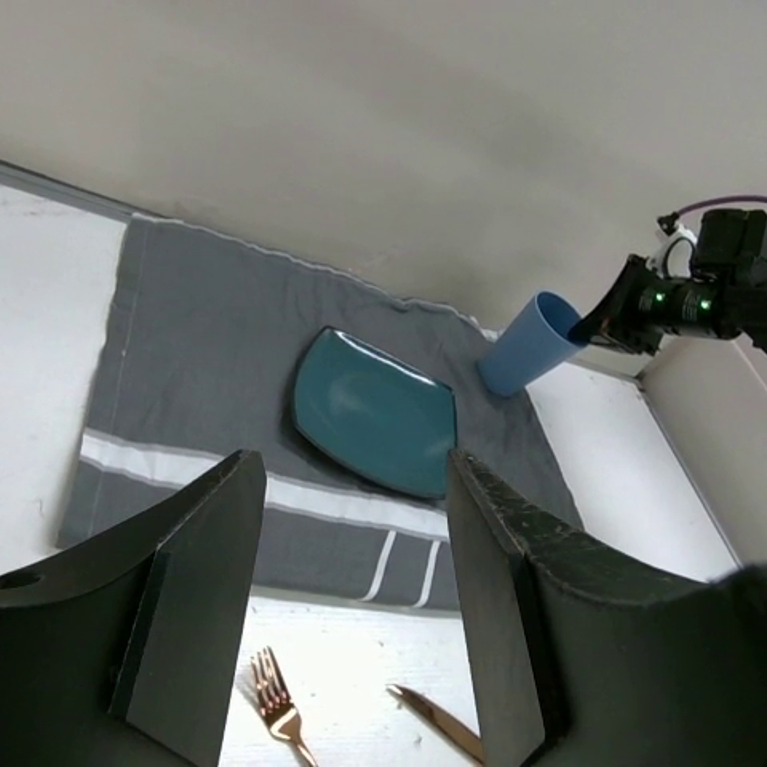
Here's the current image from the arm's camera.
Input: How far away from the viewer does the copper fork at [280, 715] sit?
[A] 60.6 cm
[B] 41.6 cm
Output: [B]
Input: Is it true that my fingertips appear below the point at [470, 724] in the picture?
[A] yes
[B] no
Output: [B]
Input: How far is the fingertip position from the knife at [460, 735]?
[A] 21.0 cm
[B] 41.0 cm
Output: [B]
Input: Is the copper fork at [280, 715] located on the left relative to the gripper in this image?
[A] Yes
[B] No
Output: [A]
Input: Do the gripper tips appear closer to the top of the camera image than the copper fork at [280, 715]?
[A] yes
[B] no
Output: [A]
